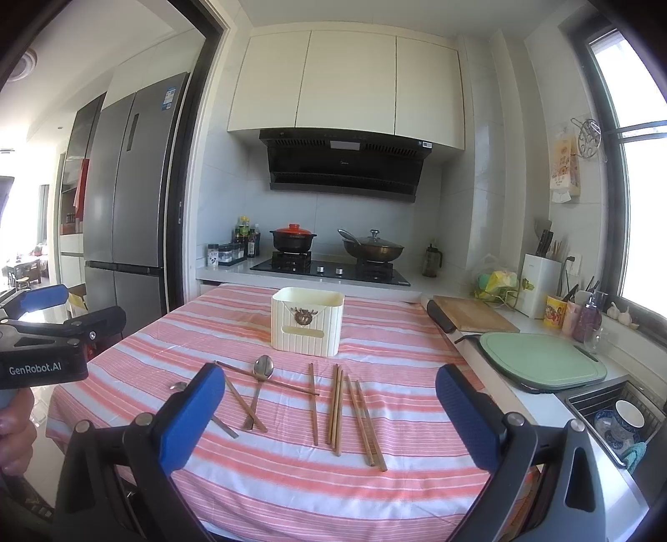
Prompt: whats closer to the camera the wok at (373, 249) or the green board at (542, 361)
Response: The green board.

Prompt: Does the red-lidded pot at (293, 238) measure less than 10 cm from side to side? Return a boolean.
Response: False

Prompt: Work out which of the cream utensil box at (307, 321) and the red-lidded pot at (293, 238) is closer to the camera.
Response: The cream utensil box.

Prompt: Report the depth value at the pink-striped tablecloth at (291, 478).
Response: 25.0 cm.

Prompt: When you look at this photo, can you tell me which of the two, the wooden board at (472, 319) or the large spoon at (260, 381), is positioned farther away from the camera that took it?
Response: The wooden board.

